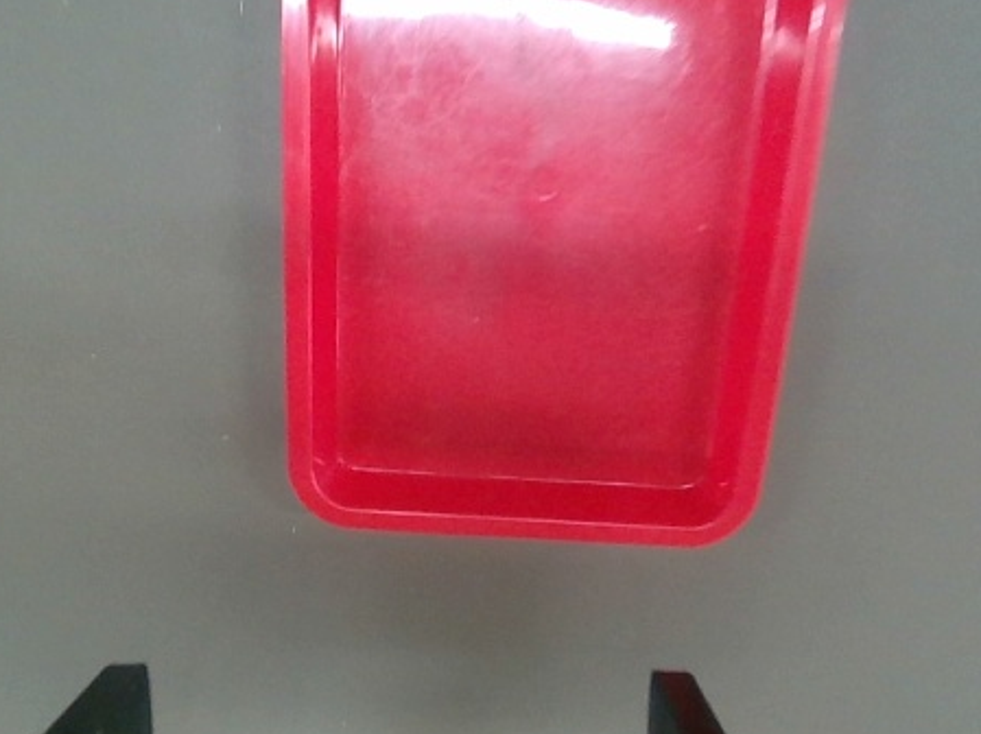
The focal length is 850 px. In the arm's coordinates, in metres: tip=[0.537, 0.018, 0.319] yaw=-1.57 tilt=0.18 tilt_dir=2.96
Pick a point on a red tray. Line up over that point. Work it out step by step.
Red tray: at (558, 88)
Going straight down, the gripper lands at: (456, 321)
Gap right in the image ≈ 0.055 m
Gap up in the image ≈ 0.124 m
Image right, in the arm's axes = (cos(yaw), sin(yaw)) = (cos(-1.57), sin(-1.57)) = (0.001, -1.000)
Image up, in the arm's axes = (-sin(yaw), cos(yaw)) = (1.000, 0.001)
Move = gap right × image right + gap up × image up = 0.055 × (0.001, -1.000) + 0.124 × (1.000, 0.001) = (0.124, -0.055) m
New position = tip + move = (0.537, 0.018) + (0.124, -0.055) = (0.661, -0.037) m
Distance to move = √(0.124² + (-0.055)²) = 0.136 m
Lined up before moving (within 0.02 m)? 0.136 ≥ 0.02, so no
